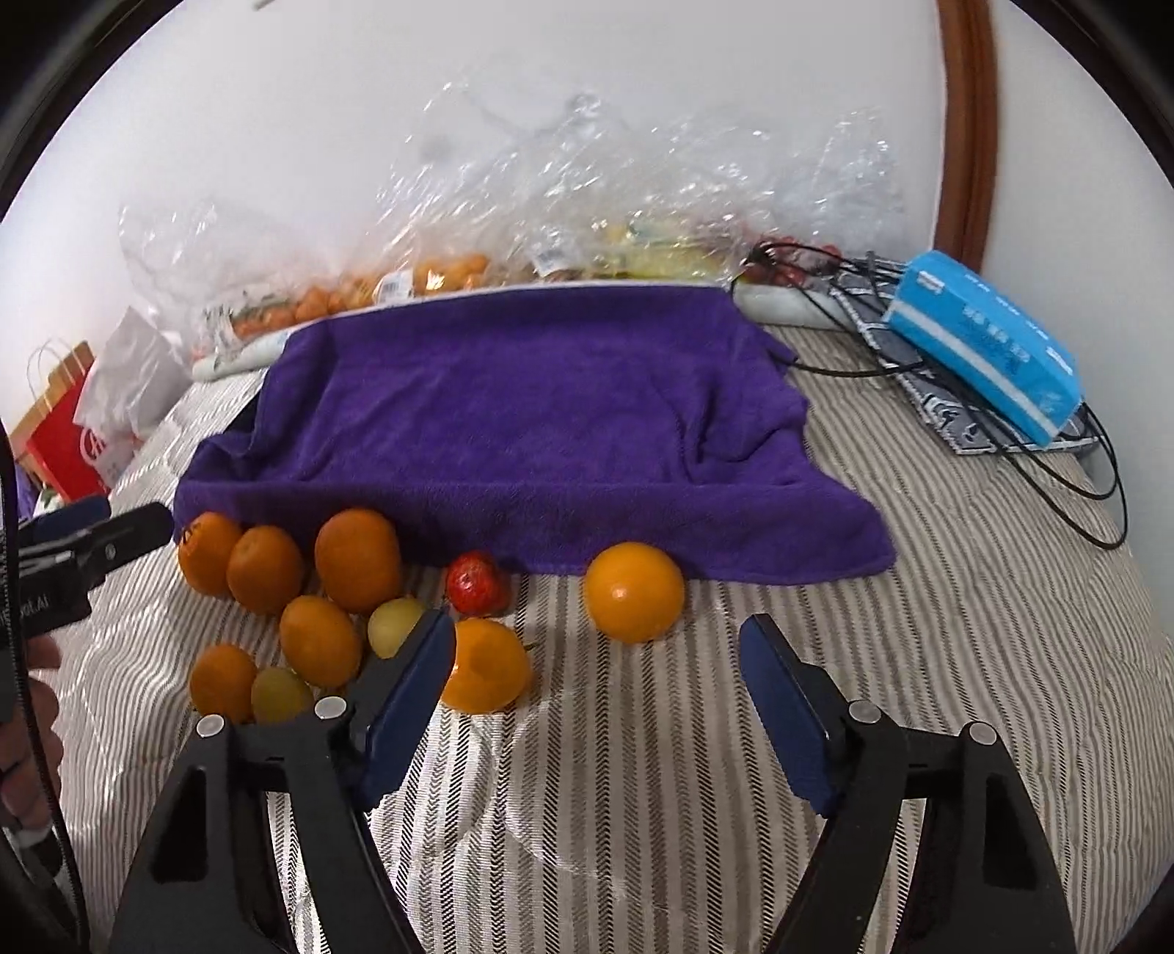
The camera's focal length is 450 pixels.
Question: Is the purple towel at 540,428 supposed to come closer to the camera or go farther from the camera to get to the red fruit at 475,581? Format: JSON
Answer: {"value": "closer"}

Question: The purple towel at 540,428 is fixed. To meet it, should the striped bed cover at 625,809 go farther from the camera or closer to the camera? Reply with one of those two words. Format: JSON
Answer: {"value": "farther"}

Question: Can you tell me if the orange at 633,588 is narrow enough for a gripper that opens to 0.6 inches? Format: JSON
Answer: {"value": false}

